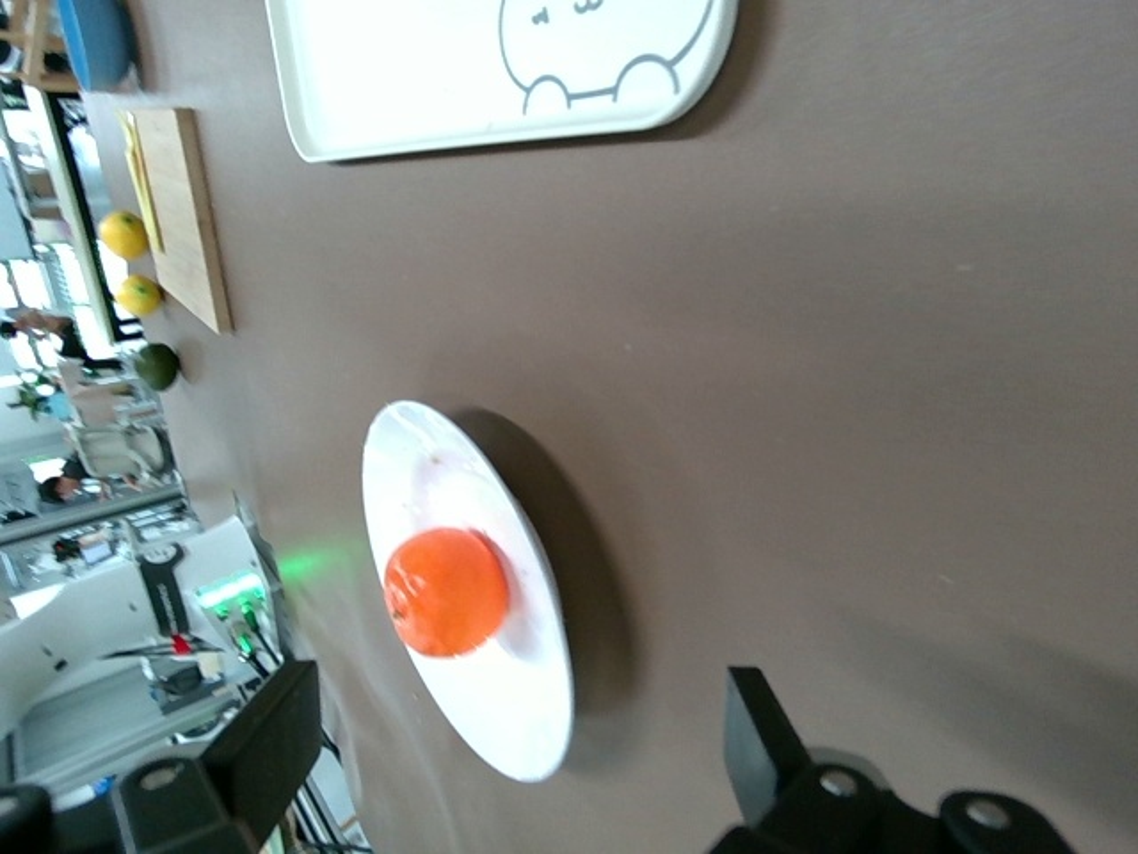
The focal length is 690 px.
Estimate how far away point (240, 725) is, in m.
0.121
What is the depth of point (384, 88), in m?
0.373
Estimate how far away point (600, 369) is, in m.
0.296
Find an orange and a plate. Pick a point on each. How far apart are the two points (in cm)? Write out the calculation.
Orange: at (445, 591), depth ~ 37.6 cm
Plate: at (516, 703), depth ~ 40.3 cm
Difference across the image ~ 8.1 cm
Depth difference = 40.3 - 37.6 = 2.7 cm
Total distance = sqrt(difference across the image**2 + depth difference**2) = sqrt(8.1**2 + 2.7**2) = 8.5 cm
